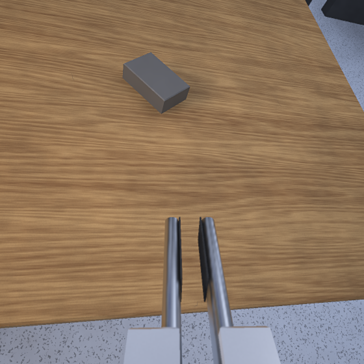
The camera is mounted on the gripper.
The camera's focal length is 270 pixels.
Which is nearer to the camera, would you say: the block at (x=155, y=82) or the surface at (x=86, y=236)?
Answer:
The surface at (x=86, y=236).
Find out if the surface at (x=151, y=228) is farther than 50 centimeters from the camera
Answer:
Nope.
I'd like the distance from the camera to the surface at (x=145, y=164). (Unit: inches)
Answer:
10.9 inches.
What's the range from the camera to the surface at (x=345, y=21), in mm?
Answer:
2163 millimeters.
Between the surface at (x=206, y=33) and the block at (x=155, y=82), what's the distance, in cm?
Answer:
17.3 centimeters.
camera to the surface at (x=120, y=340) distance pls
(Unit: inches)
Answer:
30.5 inches.
